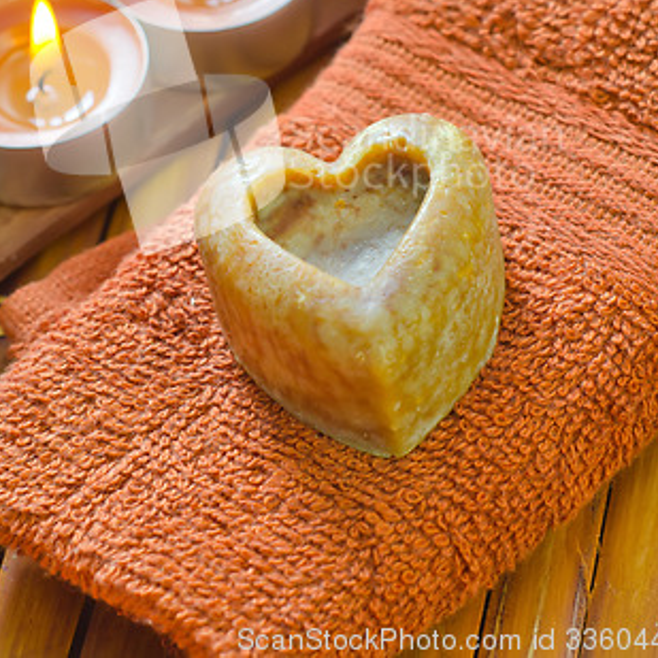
**What's the range from the camera to the heart-shaped soap, in inches? Use a full sentence.**
From where the picture was taken, the heart-shaped soap is about 12.6 inches away.

**What's the depth to the candle flame seen at x=43, y=28, in inches? Use a full sentence.**
The candle flame seen at x=43, y=28 sits 14.4 inches from the camera.

**So how far away from us is the tealight candle seen at x=39, y=90 in this picture, in inches? Use a full sentence.**
The depth at the tealight candle seen at x=39, y=90 is 14.5 inches.

**What depth does the camera see the spot at pixel x=533, y=358 at, in inches? Use a full sentence.**
From the lens, the spot at pixel x=533, y=358 is about 12.7 inches away.

**Distance from camera to the spot at pixel x=35, y=162: does it exceed 8 inches? Write 1 for yes and 0 for no.**
1

